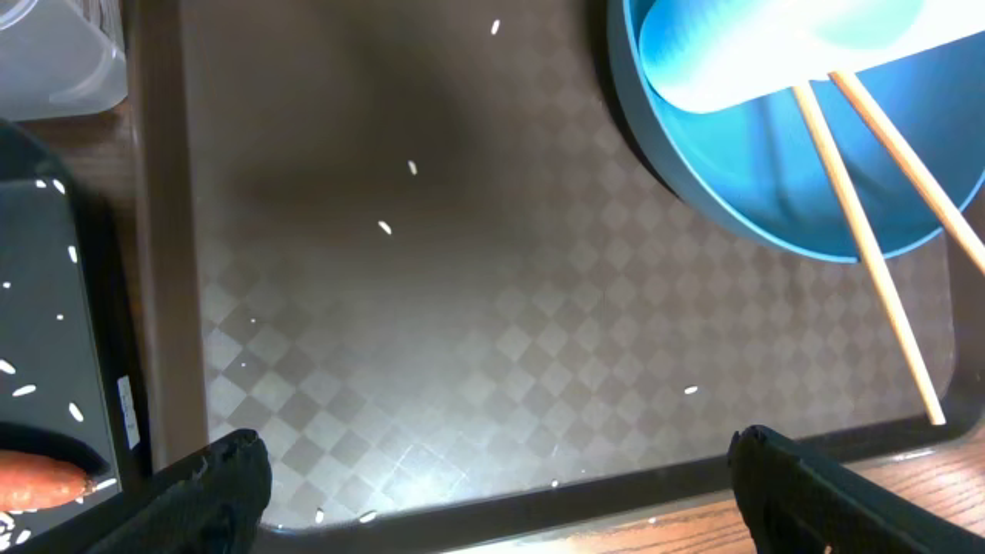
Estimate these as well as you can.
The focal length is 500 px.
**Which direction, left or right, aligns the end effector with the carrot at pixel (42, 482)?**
Left, no doubt.

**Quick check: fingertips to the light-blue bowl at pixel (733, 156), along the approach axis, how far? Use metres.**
0.176 m or so.

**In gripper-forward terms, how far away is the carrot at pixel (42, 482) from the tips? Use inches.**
Approx. 1.7 in.

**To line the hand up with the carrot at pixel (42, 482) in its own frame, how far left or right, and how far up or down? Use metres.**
The gripper should go 0.144 m to the left and 0.056 m down.

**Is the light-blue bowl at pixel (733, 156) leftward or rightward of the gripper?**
I'd say right.

